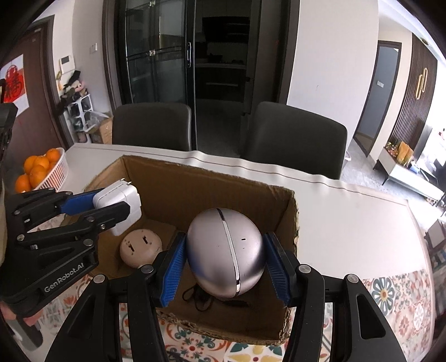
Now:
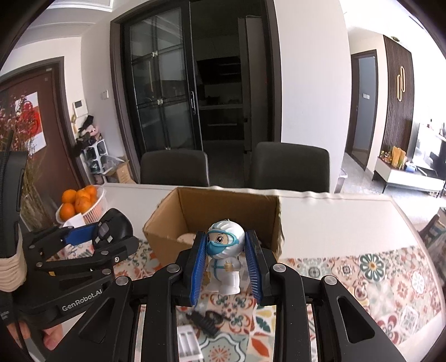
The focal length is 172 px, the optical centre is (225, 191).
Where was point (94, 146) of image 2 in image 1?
[78, 102]
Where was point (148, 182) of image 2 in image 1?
[119, 142]
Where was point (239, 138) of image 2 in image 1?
[238, 100]
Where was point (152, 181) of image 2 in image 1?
[123, 141]
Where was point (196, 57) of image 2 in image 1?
[201, 13]
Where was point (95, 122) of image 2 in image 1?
[81, 78]
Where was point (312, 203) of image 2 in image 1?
[324, 192]
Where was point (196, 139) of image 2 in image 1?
[189, 96]
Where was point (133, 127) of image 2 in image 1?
[121, 80]
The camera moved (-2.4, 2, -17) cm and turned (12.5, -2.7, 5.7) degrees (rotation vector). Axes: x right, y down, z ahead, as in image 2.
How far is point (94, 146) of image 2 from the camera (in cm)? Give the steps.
Same point in image 1: (78, 102)
Lens distortion: too large to triangulate
Estimated depth ≈ 142.5 cm
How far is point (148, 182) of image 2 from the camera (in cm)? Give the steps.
Same point in image 1: (119, 142)
Lens distortion: too large to triangulate
Estimated depth ≈ 77.6 cm
